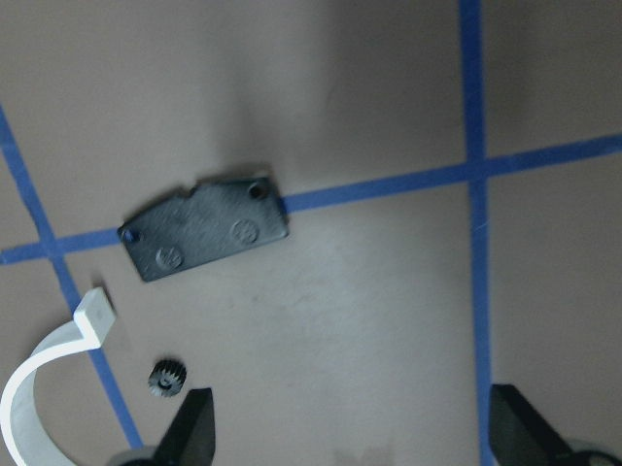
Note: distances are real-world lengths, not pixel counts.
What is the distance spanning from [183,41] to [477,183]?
6.44 inches

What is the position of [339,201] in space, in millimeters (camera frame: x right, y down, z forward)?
(14, -18, 243)

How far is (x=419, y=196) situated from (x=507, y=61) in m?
0.077

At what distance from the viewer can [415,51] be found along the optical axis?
0.213 metres

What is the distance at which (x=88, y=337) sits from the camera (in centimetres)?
24.8

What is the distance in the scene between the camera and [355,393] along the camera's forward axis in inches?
11.54

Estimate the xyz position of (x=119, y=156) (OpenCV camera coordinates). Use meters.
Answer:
(-0.101, -0.041, 0.235)

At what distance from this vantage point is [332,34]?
21.1 cm

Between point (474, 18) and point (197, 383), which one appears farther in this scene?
point (197, 383)

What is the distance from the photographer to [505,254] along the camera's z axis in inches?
9.98

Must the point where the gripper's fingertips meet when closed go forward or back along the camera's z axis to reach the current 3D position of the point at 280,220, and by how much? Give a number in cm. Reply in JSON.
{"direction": "forward", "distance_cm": 7.7}

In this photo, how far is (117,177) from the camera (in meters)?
0.239

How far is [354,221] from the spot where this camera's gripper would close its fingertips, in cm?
10.9

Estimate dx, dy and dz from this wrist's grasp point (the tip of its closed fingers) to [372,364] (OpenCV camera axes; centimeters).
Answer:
(2.5, 2.4, 12.4)

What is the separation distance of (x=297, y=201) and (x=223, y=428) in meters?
0.171

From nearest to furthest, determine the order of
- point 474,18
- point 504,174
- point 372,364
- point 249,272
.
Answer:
point 474,18 → point 504,174 → point 249,272 → point 372,364

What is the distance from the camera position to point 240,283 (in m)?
0.263

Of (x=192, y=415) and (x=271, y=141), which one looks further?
(x=271, y=141)

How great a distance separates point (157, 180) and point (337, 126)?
99mm

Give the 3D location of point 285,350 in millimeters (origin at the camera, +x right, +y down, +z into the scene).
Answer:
(-18, 72, 281)

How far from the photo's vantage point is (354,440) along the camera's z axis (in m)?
0.309

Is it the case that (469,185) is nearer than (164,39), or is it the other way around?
(164,39)

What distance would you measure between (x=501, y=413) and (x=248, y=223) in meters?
0.150

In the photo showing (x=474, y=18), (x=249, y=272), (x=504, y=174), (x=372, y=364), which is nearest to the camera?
(x=474, y=18)

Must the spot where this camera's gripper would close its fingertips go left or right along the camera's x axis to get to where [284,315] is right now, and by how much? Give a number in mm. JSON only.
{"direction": "left", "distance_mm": 30}

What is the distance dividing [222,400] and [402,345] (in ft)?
0.406

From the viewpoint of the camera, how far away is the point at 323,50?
21.4cm
